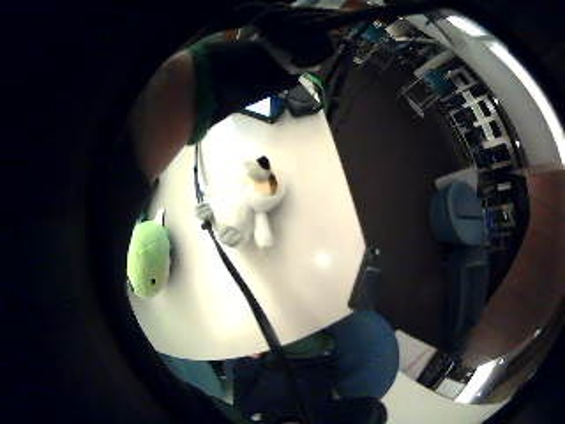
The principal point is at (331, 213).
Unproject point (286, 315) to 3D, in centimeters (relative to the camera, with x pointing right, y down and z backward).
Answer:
(-7.9, 18.0, -20.8)

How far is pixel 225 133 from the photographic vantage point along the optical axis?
199 mm

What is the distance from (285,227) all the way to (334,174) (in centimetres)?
13.0

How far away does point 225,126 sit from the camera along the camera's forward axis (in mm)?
199

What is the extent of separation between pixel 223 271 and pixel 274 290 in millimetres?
96

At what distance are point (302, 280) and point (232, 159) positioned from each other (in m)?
0.24

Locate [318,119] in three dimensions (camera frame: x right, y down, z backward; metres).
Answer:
(-0.027, -0.202, -0.266)

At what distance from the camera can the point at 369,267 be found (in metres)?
0.25

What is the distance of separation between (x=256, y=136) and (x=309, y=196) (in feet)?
0.51

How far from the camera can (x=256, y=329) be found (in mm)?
173

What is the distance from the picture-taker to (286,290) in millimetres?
216

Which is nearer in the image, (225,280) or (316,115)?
(225,280)

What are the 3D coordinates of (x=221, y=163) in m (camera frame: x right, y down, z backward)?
(-0.195, -0.089, -0.198)

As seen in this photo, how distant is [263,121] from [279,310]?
353 mm

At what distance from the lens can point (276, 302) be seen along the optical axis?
0.21 metres

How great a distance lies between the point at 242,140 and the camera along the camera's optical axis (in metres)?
0.21

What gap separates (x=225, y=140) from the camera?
7.86 inches

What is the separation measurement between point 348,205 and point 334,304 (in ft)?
0.60

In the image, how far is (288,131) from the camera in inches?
9.53
